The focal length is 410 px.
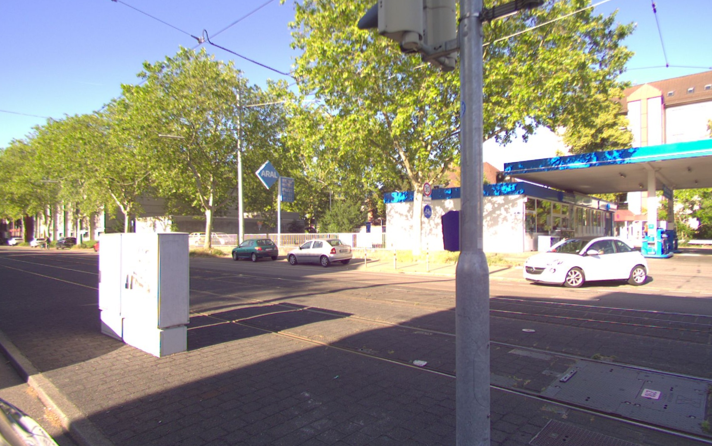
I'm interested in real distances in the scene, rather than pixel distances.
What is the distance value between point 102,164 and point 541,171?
37.3m

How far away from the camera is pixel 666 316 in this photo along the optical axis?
6.66 meters

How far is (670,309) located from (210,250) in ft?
98.6

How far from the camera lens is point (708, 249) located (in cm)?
3636

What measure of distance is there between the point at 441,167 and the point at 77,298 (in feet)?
51.8

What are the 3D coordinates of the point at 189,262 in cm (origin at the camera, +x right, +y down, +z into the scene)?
(-198, 46, 494)

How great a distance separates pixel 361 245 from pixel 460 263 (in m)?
7.52

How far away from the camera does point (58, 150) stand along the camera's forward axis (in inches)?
1648

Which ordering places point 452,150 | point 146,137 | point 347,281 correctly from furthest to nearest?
point 146,137
point 452,150
point 347,281

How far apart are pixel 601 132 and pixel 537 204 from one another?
3443 centimetres

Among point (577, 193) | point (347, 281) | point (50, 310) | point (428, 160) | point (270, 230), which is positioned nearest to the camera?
point (50, 310)

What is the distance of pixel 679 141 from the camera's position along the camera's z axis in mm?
17813

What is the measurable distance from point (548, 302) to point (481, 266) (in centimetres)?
1044

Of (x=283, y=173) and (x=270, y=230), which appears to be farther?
(x=270, y=230)

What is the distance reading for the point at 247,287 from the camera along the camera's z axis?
36.2 ft

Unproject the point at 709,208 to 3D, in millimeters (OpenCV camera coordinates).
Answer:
(37202, -1428, 42928)

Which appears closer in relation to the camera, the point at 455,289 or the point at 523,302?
the point at 523,302

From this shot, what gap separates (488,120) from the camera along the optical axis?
1857mm

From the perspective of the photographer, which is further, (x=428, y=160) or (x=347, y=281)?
(x=428, y=160)

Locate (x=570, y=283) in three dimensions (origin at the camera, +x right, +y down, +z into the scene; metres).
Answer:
(6.11, 1.66, 11.64)

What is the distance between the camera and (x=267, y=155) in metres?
35.2

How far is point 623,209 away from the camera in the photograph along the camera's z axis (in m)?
54.5

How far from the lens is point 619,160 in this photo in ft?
63.7
